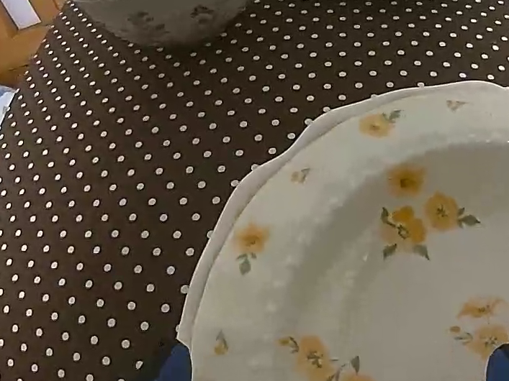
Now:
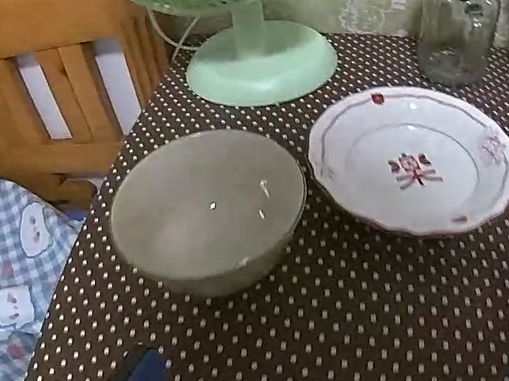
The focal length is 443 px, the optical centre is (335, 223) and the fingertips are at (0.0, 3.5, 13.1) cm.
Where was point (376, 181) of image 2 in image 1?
out of view
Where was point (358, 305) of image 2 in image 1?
[352, 38]
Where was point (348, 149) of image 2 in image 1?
out of view
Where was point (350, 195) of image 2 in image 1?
out of view
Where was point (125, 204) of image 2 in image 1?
out of view
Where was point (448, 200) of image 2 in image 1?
out of view
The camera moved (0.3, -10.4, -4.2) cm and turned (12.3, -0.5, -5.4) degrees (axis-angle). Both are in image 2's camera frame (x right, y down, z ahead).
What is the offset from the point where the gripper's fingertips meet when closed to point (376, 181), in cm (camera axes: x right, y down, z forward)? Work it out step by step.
Match in image 1: out of view, so can't triangulate
Depth ≈ 36.2 cm
Right of the camera = (x − centre x) × depth / focal length = (376 − 335) × 36.2 / 443 = 3.4 cm
Down from the camera = (y − centre y) × depth / focal length = (181 − 223) × 36.2 / 443 = -3.4 cm
Offset = (right, down, depth) − fingertips = (3.4, -3.4, 36.2) − (0.0, 3.5, 13.1) = (3.4, -6.9, 23.1) cm
Would closing now pinch that exact spot? no
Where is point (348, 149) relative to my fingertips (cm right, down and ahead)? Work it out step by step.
Match in image 1: out of view, so can't triangulate
Depth ≈ 38.0 cm
Right of the camera ≈ 1.1 cm
Down from the camera ≈ -6.5 cm
Offset = (right, down, depth) − fingertips = (1.1, -6.5, 38.0) − (0.0, 3.5, 13.1) = (1.1, -10.0, 24.9) cm
Would closing now pinch that exact spot? no
